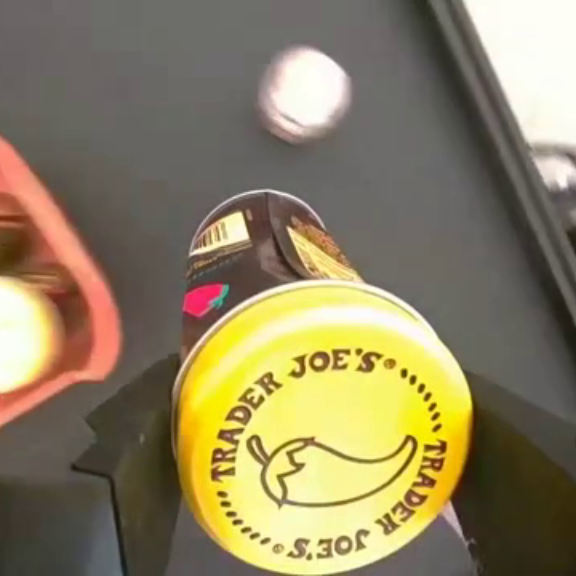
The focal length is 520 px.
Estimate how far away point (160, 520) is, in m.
0.071
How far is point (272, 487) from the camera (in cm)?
8.2
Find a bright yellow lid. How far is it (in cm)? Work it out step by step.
Position in the image: (325, 413)
Edge pixels: (176, 428), (469, 428)
Size in the image = 469 - 176 = 293 px
Physical size ~ 4.7 cm
Depth = focal length * physical size / size in the image = 520 * 4.7 / 293 = 8.3 cm
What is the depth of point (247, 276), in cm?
10.3
